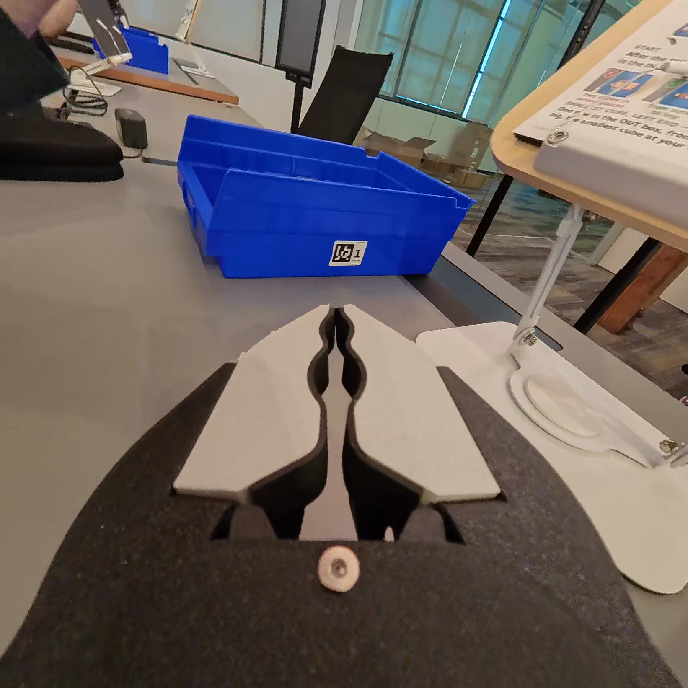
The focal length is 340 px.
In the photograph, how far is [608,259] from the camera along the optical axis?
340.5 centimetres

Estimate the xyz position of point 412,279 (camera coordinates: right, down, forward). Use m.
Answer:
(0.086, -0.083, 0.428)

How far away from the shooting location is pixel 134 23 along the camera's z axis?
3443mm

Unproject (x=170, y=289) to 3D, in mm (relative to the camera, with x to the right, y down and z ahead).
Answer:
(-152, -48, 290)

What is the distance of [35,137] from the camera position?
379 millimetres

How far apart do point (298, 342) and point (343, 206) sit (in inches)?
9.85

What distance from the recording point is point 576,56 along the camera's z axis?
26.8 centimetres

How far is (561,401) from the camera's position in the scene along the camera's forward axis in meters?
0.286

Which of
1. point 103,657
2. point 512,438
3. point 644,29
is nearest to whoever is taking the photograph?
point 103,657

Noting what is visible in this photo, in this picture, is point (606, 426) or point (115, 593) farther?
point (606, 426)

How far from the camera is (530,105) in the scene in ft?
0.876

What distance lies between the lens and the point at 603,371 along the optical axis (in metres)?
0.367

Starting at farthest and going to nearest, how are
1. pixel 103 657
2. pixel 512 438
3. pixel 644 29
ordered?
pixel 644 29 > pixel 512 438 > pixel 103 657

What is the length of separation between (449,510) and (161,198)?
501mm

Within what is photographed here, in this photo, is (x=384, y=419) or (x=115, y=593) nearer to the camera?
(x=115, y=593)

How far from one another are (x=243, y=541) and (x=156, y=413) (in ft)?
0.567

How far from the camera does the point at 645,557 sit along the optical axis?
0.202 m

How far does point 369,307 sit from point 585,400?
0.208m

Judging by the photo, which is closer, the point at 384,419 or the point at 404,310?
the point at 384,419

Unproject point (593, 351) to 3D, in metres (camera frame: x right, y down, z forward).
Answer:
(0.288, 0.008, 0.399)

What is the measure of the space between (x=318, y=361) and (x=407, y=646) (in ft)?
0.210

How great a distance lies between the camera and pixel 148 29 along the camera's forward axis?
3512mm

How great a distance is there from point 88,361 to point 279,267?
0.183 meters
